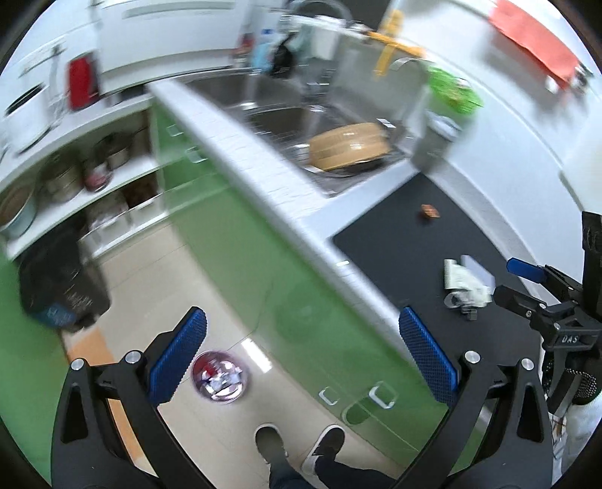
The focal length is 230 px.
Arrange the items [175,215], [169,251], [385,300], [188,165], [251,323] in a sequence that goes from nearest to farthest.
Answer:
[385,300]
[188,165]
[251,323]
[175,215]
[169,251]

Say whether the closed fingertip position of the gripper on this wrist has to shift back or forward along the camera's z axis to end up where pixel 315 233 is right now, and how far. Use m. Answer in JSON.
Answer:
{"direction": "forward", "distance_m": 0.200}

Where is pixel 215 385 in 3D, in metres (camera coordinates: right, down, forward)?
(-0.352, 0.592, 0.786)

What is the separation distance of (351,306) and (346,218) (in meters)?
0.138

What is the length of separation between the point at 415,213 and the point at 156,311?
110.9 cm

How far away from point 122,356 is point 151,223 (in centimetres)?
71.9

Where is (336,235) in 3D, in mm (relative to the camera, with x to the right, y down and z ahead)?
(53, -12, 338)

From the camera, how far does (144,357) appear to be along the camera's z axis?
63mm

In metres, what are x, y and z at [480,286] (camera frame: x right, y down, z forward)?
(0.343, 0.081, 0.336)

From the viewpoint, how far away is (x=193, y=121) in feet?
1.414

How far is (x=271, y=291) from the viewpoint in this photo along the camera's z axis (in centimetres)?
54.8

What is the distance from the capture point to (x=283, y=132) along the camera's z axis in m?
0.652

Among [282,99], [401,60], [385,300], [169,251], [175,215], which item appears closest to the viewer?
[385,300]

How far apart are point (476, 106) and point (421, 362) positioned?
63.3 cm

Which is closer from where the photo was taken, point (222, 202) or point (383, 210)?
point (383, 210)

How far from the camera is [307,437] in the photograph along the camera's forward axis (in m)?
0.760

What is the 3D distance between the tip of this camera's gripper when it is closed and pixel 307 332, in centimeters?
42.4

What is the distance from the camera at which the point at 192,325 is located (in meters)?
0.093

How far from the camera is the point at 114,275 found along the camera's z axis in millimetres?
927

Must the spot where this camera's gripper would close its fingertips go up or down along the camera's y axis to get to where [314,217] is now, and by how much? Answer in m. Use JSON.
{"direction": "up", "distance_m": 0.075}

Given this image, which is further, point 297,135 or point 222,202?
point 297,135

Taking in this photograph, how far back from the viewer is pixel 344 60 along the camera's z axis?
2.009ft

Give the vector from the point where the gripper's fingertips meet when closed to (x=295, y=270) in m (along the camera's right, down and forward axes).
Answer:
(-0.008, 0.012, 0.273)

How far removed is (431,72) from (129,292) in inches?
58.09

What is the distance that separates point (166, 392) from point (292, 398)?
1.021 meters

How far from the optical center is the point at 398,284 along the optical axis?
1.036ft

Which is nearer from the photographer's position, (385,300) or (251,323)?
(385,300)
